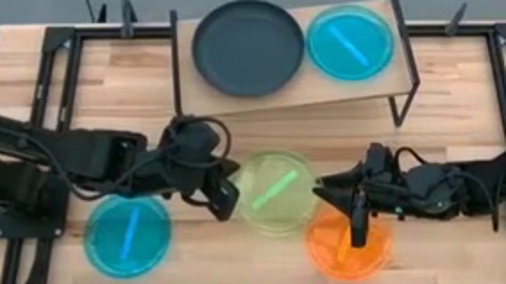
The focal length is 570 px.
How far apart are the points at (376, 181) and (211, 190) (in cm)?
23.6
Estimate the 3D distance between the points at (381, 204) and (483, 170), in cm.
15.6
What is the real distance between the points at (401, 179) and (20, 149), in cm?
53.4
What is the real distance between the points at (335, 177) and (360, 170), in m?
0.04
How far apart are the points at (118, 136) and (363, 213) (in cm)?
36.1
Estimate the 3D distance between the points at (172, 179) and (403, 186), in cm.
35.1
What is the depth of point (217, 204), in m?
0.81
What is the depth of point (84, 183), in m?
0.73
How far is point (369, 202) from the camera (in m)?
0.87
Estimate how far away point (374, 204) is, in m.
0.87
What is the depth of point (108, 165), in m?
0.74
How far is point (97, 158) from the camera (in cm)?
73.1
